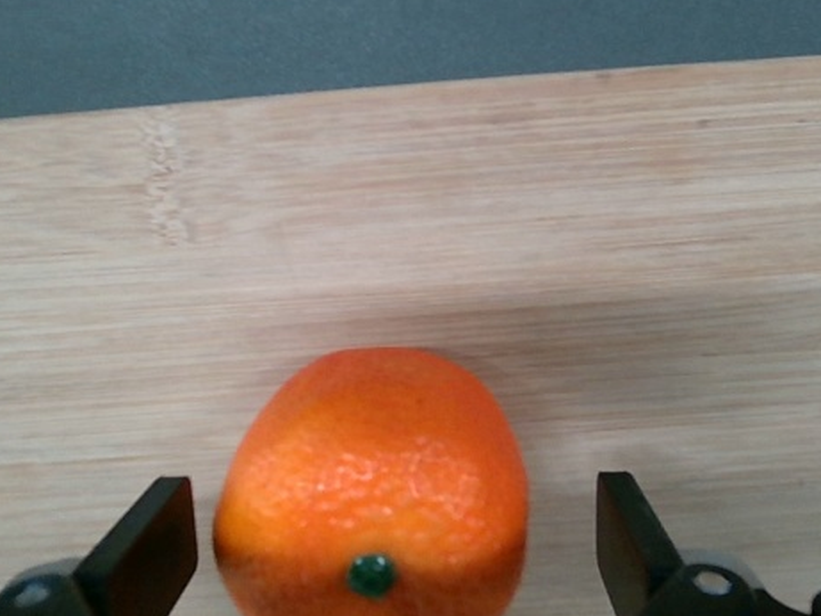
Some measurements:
Which side should I shove the wooden cutting board located at column 718, row 278 from, right or left, so it slides out of the frame across the closer side edge? -> Left.
A person stands in front of the camera, facing it. Which of their hands, right or left, is farther from the wooden cutting board located at column 718, row 278? -> Right.
